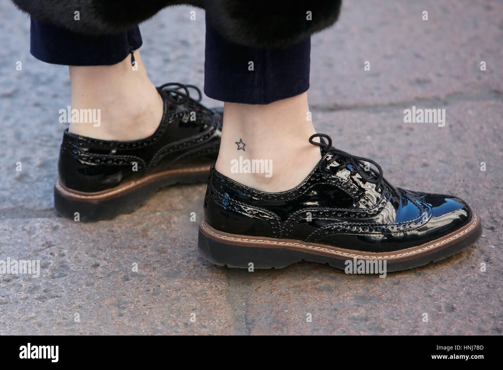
Between the black patent leather shoe at <333, 220> and the shoe heel at <244, 254>, the physically larger object is the black patent leather shoe.
The distance between the lens and the shoe heel at <244, 254> is 29 inches.
The longest measurement of the black rubber sole at <294, 256> is around 11 inches.
